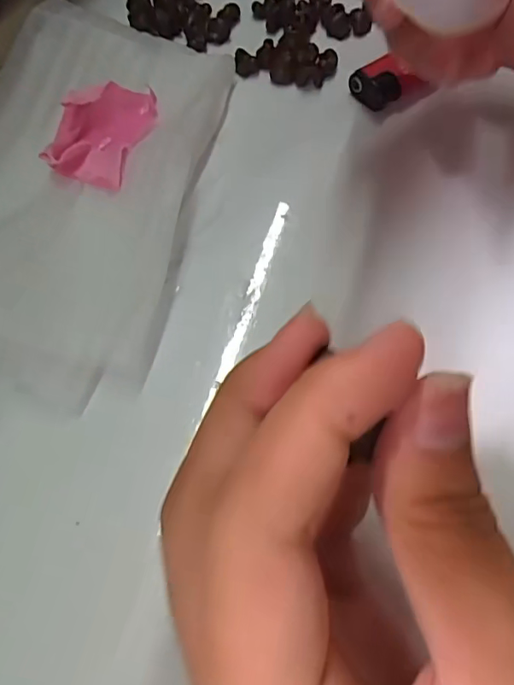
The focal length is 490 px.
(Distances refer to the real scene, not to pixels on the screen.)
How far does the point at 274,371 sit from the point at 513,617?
5.6cm

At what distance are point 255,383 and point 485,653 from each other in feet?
0.188

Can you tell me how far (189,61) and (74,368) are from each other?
0.443 ft

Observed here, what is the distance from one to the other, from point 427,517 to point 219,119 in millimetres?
167

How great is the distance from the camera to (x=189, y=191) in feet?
0.586

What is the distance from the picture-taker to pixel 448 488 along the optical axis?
8.4 cm

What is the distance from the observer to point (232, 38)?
22.1 cm

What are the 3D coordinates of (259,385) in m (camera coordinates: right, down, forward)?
(0.000, 0.009, 0.099)

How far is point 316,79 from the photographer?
0.692ft

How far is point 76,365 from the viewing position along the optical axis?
0.474ft

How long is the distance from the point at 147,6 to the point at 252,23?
1.86 inches

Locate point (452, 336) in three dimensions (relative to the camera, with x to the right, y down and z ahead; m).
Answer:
(0.065, -0.002, 0.166)

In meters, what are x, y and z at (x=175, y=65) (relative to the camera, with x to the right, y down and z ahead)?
(-0.033, -0.112, 0.200)

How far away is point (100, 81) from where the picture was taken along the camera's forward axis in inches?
7.22

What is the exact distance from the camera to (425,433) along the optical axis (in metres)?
0.086

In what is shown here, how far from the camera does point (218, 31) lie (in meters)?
0.216

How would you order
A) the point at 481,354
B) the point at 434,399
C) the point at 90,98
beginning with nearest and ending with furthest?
the point at 434,399 < the point at 481,354 < the point at 90,98

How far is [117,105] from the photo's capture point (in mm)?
189

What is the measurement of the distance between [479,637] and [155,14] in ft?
0.822

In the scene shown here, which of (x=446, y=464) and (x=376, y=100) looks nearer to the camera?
(x=446, y=464)

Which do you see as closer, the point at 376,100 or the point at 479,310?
the point at 479,310

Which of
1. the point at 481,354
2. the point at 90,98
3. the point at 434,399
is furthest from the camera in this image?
the point at 90,98

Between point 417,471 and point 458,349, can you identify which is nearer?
point 417,471
